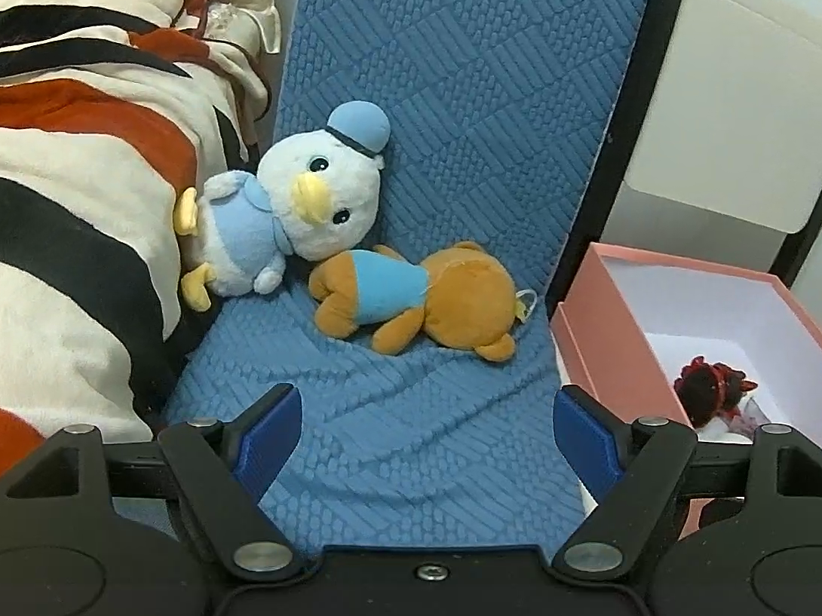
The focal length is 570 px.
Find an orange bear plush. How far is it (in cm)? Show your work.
Position in the image: (461, 297)
Edges: (310, 290), (522, 305)
Size in the image = √((522 − 310)² + (305 − 290)²) = 213 px
True size ≈ 24.5 cm
Distance from the camera = focal length × true size / size in the image = 570 × 24.5 / 213 = 65.6 cm
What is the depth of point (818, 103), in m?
0.580
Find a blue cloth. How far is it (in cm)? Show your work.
Position in the image: (394, 287)
Edges: (357, 287), (427, 282)
Size in the image = √((427 − 357)² + (287 − 282)²) = 70 px
True size ≈ 7.9 cm
Distance from the camera = focal length × true size / size in the image = 570 × 7.9 / 70 = 64.3 cm
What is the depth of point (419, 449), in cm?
51.8
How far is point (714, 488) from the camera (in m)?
0.086
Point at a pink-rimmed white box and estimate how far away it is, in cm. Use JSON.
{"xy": [687, 311], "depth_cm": 73.5}
